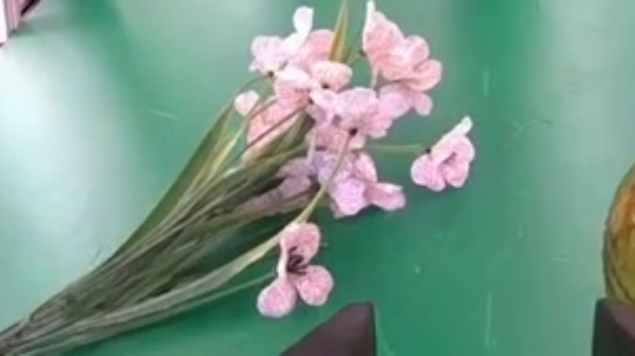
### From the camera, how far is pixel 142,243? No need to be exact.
That's 286 mm.

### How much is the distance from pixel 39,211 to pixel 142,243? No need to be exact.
I'd say 118 mm.

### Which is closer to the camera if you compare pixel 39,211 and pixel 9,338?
Pixel 9,338, by the look of it.

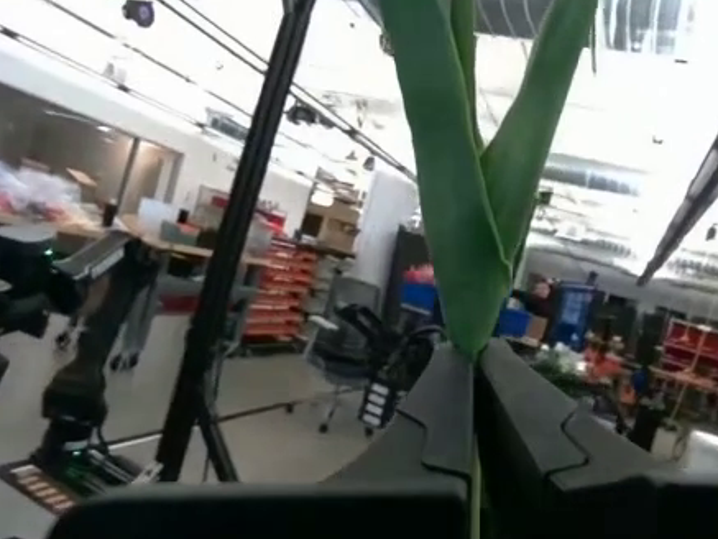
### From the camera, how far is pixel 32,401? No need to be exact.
That's 3294 mm.

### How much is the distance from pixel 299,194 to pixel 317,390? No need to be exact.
I'd say 1845 mm.

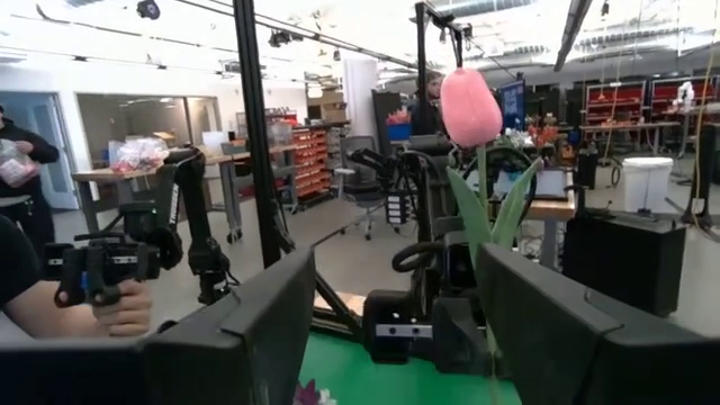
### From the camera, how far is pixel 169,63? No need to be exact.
That's 4657 mm.

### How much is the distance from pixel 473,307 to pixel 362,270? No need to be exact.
I'd say 2973 mm.

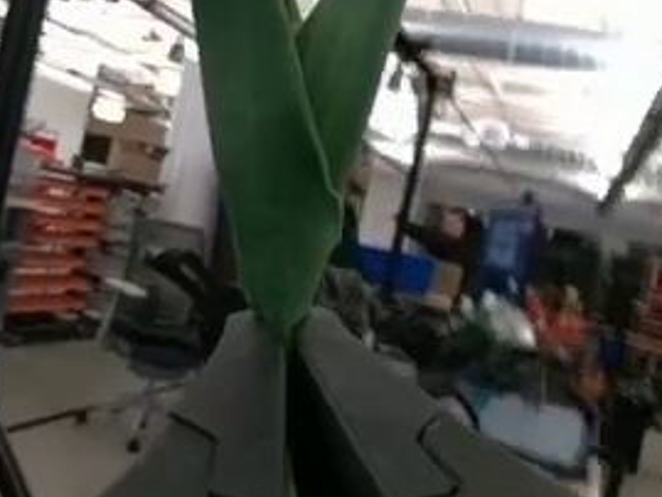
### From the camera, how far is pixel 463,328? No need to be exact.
That's 2296 mm.

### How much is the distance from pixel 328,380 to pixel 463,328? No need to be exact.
I'd say 2252 mm.

